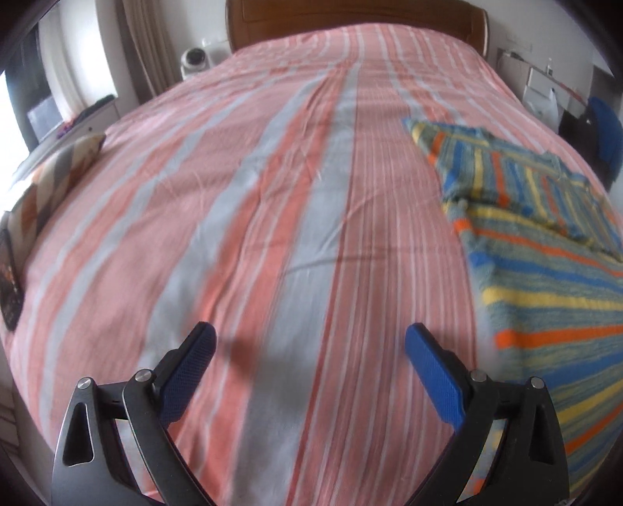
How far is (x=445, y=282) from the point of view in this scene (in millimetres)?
123

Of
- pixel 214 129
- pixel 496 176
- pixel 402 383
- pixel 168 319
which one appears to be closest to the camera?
pixel 402 383

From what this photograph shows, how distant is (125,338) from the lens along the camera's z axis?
0.112 meters

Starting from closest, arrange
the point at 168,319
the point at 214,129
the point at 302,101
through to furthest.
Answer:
the point at 168,319 < the point at 214,129 < the point at 302,101

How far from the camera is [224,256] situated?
144 millimetres

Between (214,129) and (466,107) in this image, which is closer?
(214,129)

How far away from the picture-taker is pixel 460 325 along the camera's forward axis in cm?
10.6

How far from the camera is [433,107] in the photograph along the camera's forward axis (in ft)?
1.006

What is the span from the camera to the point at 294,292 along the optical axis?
12.6 cm

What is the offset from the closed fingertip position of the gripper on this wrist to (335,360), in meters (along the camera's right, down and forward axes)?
(0.013, 0.013, -0.026)

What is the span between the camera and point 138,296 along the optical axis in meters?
0.130

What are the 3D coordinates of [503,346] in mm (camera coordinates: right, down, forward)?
(107, 49, 92)

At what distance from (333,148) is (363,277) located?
141 mm

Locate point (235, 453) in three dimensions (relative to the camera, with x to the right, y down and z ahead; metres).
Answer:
(-0.033, 0.089, 0.079)

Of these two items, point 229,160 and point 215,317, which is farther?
point 229,160

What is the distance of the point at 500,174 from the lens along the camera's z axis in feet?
0.597

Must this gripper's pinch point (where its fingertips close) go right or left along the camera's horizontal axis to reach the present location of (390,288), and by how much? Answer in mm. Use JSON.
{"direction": "right", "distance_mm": 45}

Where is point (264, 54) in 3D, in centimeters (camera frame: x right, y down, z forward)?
(-23.9, -111.1, 94.8)

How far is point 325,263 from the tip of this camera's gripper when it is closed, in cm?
3.4

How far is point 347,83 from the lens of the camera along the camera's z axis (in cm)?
38.7

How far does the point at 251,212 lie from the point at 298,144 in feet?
0.332

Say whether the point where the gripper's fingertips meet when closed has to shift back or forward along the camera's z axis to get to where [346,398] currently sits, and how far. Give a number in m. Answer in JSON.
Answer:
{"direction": "back", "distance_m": 0.037}

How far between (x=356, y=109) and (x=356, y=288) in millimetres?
271

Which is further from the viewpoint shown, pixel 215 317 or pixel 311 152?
pixel 311 152

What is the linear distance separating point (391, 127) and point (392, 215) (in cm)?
16.0

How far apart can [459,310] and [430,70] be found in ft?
3.267

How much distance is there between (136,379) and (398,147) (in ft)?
0.863
